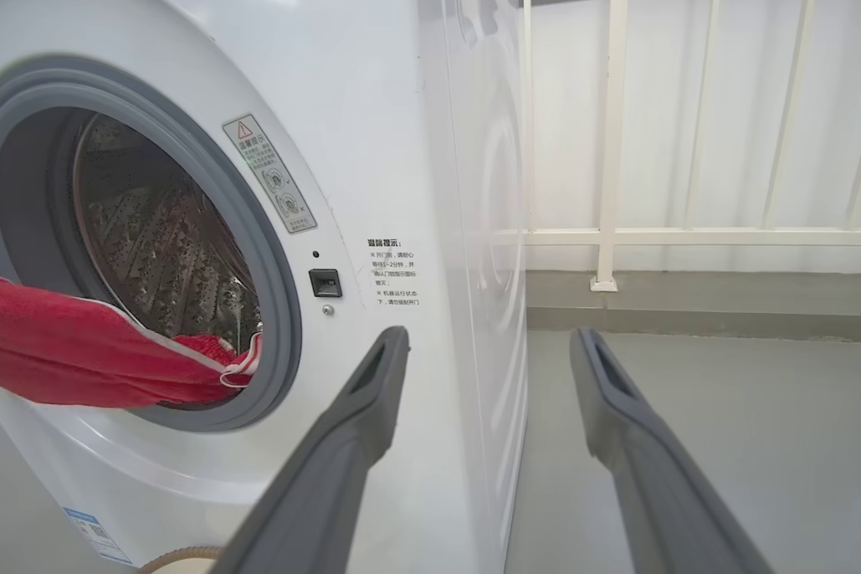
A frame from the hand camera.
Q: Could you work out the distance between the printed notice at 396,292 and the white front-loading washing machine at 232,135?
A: Just about 0.154 meters.
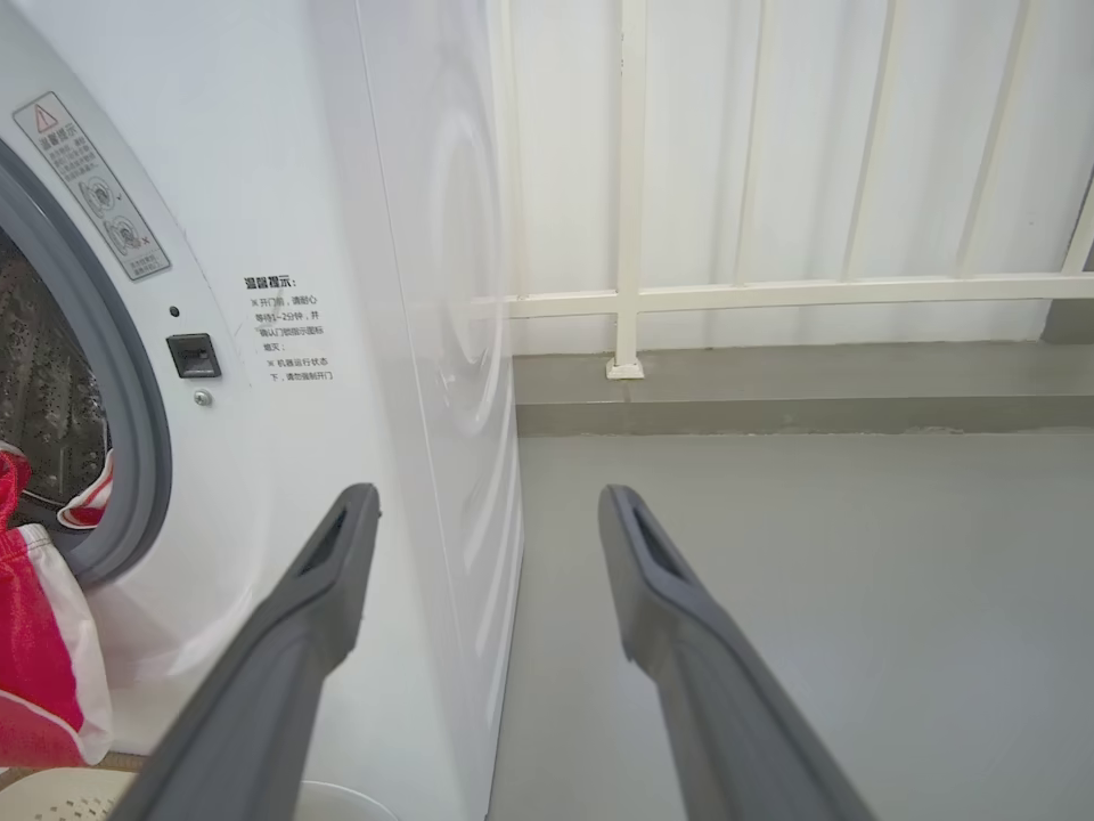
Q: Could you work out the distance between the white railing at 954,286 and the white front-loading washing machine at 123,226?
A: Just about 1.347 meters.
